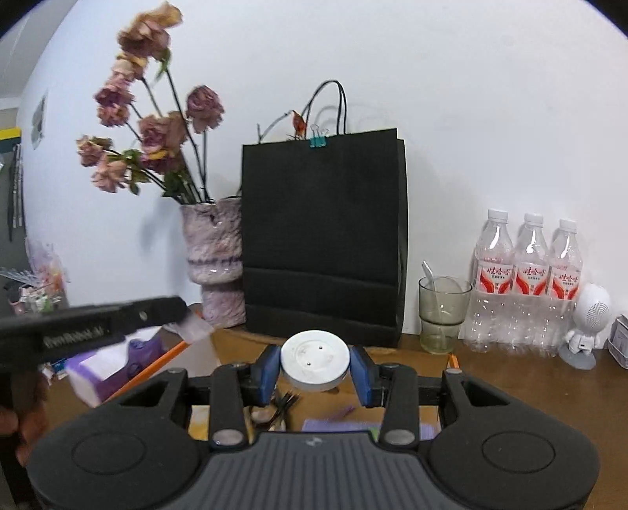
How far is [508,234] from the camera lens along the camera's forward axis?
14.30 inches

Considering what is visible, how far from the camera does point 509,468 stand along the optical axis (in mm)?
39

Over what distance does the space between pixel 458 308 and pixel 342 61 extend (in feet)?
1.497

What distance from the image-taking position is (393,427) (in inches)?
2.36

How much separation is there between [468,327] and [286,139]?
427mm

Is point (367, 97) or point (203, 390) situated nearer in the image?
point (203, 390)

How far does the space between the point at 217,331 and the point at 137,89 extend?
77.2 centimetres

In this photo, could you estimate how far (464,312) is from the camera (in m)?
0.404

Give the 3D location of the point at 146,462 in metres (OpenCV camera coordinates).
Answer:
(-0.033, 0.035, 0.042)

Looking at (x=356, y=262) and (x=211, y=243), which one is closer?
(x=356, y=262)

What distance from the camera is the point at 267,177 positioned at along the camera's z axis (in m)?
0.417

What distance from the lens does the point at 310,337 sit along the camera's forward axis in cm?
14.4

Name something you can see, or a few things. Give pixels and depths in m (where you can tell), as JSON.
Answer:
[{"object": "white round disc", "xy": [315, 365], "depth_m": 0.132}, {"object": "spoon", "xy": [428, 272], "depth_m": 0.462}, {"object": "box", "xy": [204, 353], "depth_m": 0.381}, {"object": "black paper bag", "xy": [324, 239], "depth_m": 0.406}, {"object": "wrapper", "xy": [194, 328]}]

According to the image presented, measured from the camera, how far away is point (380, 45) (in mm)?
364

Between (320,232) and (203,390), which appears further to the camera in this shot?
(320,232)

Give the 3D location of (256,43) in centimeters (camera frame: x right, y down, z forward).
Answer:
(-11.9, -49.1, 43.8)

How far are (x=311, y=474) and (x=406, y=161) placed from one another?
466 millimetres

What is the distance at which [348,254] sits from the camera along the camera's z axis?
393mm
